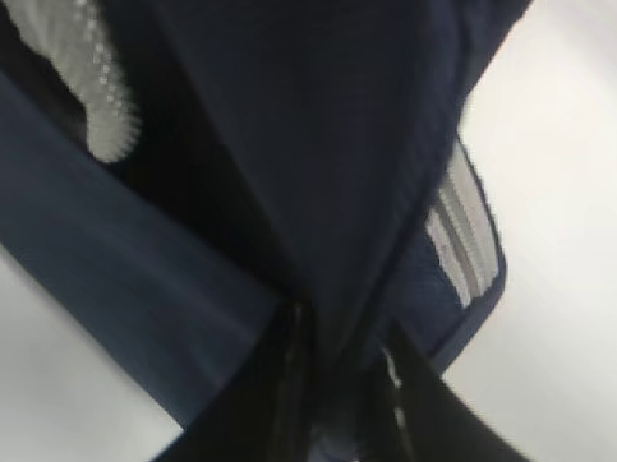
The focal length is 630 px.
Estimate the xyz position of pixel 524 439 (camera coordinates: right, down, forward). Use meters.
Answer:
(0.090, 0.086, 0.270)

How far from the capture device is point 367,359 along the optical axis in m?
0.10

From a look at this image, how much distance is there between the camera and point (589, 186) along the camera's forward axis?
1.024ft

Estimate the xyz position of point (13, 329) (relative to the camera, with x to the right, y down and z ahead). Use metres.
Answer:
(-0.101, 0.034, 0.220)

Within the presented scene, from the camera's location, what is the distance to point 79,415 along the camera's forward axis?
22.1 cm

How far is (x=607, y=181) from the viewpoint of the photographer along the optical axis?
316mm

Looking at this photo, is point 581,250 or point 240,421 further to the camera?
point 581,250

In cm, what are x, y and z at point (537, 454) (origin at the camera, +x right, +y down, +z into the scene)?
(9.5, 9.2, 26.9)

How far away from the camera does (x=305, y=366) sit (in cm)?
9.8

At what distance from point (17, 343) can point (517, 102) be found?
0.25m

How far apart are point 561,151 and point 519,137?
2.4 cm

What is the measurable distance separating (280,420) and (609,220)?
27.7 centimetres

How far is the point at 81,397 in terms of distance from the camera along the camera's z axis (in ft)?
0.73

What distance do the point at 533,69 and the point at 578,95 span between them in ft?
0.09

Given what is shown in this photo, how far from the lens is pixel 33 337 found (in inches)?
8.73

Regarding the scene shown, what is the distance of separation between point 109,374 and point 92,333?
0.02 m

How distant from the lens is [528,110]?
31.3 centimetres

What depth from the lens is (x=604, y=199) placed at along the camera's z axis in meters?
0.31

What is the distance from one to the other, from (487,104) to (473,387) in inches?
5.30
